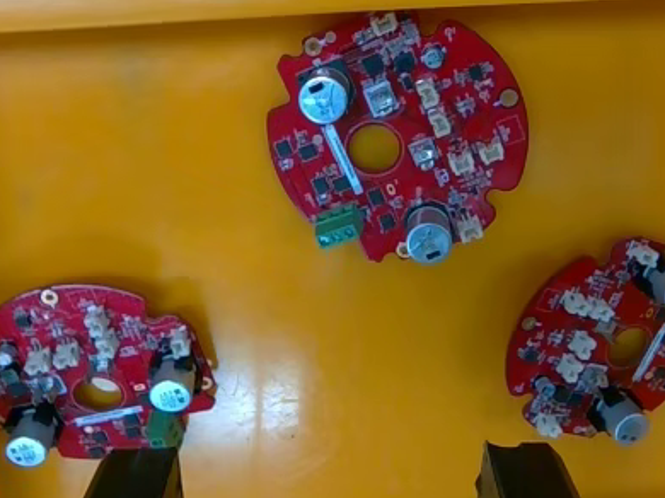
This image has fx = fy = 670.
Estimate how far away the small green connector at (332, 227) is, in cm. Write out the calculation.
Physical span ≈ 1.7 cm
Opposite edges: (316, 233), (361, 219)
Span in the image = √((361 − 316)² + (233 − 219)²) = 47 px
Depth = focal length × physical span / span in the image = 670 × 1.7 / 47 = 24.2 cm
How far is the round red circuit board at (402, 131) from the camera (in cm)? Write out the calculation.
Physical span ≈ 9.1 cm
Opposite edges: (272, 158), (524, 106)
Span in the image = √((524 − 272)² + (158 − 106)²) = 257 px
Depth = focal length × physical span / span in the image = 670 × 9.1 / 257 = 23.7 cm
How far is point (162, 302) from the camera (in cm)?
26.3
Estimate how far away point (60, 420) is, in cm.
26.8
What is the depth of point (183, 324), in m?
0.25
